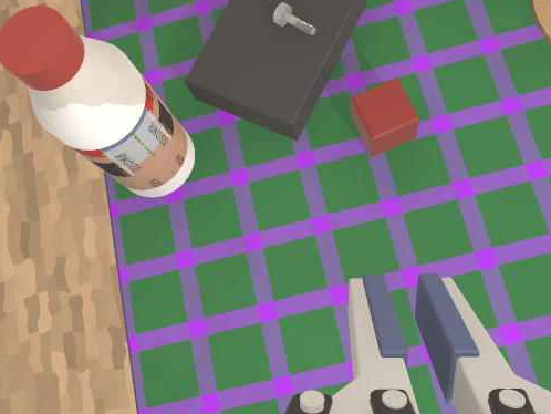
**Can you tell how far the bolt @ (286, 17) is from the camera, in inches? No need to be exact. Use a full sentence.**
Along the camera's viewing axis, the bolt @ (286, 17) is 12 inches out.

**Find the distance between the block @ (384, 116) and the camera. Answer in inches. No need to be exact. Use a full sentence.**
Along the camera's viewing axis, the block @ (384, 116) is 12 inches out.

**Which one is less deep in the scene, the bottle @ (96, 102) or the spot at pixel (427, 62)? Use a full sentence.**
Weighing the bottle @ (96, 102) against the spot at pixel (427, 62) for camera distance, the nearer is the bottle @ (96, 102).

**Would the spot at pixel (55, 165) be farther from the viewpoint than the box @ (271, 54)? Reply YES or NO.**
YES.

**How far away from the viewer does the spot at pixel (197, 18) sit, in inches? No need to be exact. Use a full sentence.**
Along the camera's viewing axis, the spot at pixel (197, 18) is 14 inches out.

